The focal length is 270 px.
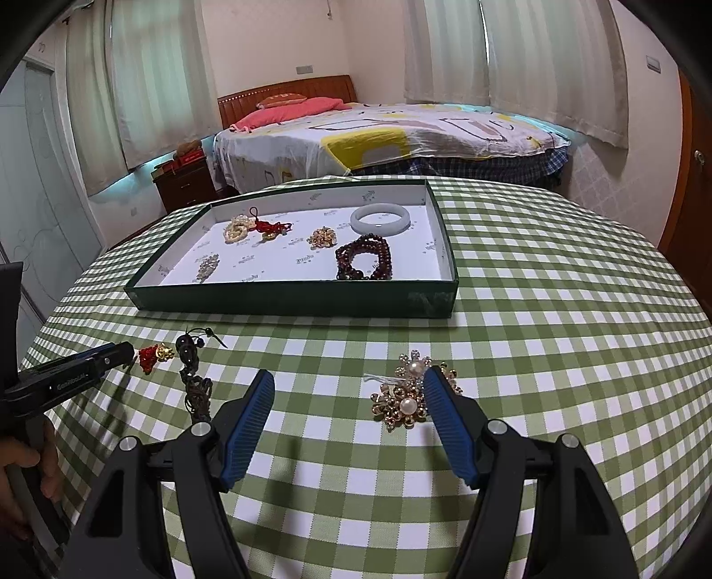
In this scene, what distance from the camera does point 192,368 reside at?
0.586ft

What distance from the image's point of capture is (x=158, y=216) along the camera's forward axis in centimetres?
196.1

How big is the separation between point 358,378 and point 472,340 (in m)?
0.082

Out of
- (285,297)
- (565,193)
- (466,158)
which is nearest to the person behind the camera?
(285,297)

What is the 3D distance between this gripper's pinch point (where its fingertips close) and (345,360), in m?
0.046

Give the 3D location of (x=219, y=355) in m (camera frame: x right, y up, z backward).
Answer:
(-0.097, -0.038, -0.191)

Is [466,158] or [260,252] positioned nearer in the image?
[260,252]

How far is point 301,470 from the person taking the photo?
0.409 ft

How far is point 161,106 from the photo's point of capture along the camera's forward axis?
138.4 cm

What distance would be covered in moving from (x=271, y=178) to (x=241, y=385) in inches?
32.13

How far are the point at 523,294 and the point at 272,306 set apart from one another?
0.207 m

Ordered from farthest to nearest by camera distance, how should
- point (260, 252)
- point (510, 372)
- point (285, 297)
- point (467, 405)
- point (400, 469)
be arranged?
point (260, 252), point (285, 297), point (510, 372), point (400, 469), point (467, 405)

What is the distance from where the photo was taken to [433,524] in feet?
0.309

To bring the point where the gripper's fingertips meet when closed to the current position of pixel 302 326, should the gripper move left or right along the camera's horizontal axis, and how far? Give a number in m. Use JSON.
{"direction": "left", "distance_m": 0.034}

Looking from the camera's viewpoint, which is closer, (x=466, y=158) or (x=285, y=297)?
(x=285, y=297)

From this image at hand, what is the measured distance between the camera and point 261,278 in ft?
0.836

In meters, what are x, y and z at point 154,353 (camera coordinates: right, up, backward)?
(-0.167, -0.042, -0.192)

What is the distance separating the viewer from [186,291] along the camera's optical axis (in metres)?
0.209

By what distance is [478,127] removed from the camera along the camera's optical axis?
0.779 meters

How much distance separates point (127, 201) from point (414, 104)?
254.9cm

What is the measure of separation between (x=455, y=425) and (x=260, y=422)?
7.1 centimetres

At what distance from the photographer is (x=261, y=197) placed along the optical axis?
358mm

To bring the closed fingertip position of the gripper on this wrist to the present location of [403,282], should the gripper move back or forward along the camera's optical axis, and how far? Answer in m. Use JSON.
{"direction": "forward", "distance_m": 0.040}

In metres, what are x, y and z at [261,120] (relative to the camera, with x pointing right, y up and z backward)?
(-0.628, 1.374, -1.608)

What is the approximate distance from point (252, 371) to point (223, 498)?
89mm

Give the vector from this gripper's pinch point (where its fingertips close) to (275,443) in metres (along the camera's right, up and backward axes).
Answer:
(-0.041, -0.042, -0.008)
